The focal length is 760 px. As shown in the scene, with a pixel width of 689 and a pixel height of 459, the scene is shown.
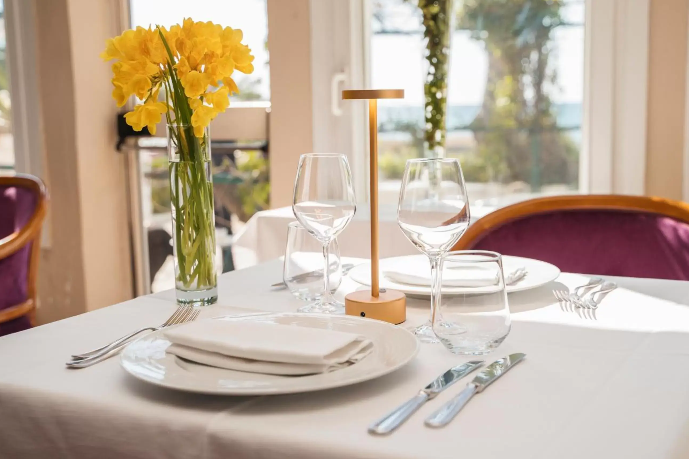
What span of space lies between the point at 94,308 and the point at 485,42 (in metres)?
1.86

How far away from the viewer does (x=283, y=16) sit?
2.64m

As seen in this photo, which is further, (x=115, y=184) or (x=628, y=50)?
(x=115, y=184)

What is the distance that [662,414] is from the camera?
62cm

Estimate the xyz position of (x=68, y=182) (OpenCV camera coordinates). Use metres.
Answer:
(-1.10, -0.19, 3.05)

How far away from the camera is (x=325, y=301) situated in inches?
39.6

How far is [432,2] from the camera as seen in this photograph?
2.37m

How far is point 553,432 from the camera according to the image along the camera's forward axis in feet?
1.94

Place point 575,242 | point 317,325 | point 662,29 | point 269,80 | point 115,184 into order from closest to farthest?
1. point 317,325
2. point 575,242
3. point 662,29
4. point 269,80
5. point 115,184

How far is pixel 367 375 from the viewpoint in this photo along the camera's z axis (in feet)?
2.25

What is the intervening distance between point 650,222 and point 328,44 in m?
1.51

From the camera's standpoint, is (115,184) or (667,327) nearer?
(667,327)

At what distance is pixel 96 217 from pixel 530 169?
1.75m

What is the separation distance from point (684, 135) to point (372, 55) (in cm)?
110

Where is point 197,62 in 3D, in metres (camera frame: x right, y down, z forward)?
(-0.18, -0.21, 0.96)

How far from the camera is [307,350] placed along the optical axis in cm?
71

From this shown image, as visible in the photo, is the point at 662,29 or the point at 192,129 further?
the point at 662,29

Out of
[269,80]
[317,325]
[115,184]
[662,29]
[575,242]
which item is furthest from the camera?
[115,184]

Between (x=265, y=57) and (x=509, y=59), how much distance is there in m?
0.94

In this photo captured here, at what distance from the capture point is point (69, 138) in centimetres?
301

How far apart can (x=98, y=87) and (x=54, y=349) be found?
2411 millimetres

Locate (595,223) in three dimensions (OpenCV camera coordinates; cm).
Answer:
(50, -1, 153)

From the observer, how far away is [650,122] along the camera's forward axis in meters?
2.15
